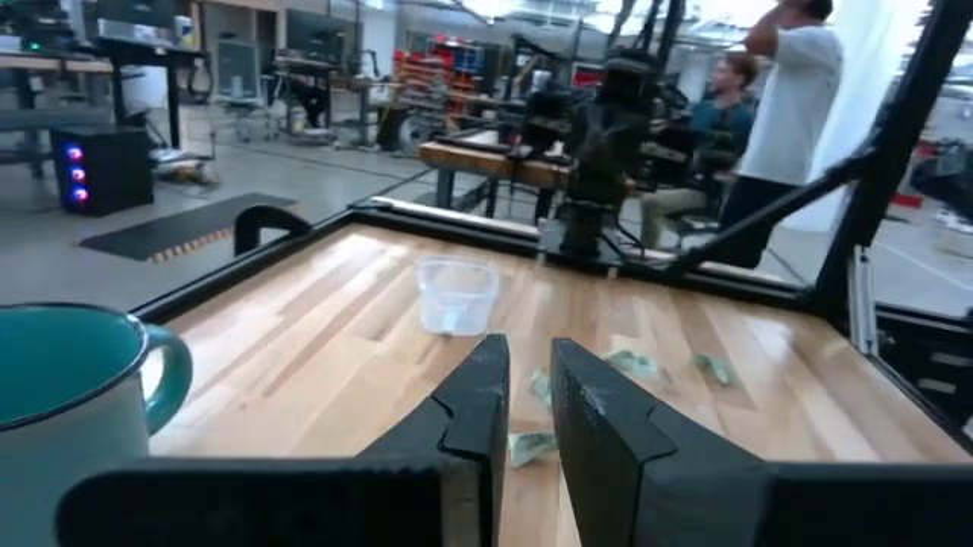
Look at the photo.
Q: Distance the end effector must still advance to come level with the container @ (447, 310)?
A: approximately 0.355 m
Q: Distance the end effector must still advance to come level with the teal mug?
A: approximately 0.080 m
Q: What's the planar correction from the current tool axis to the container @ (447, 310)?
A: left: 0.054 m, then down: 0.143 m
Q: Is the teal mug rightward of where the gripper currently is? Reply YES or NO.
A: NO
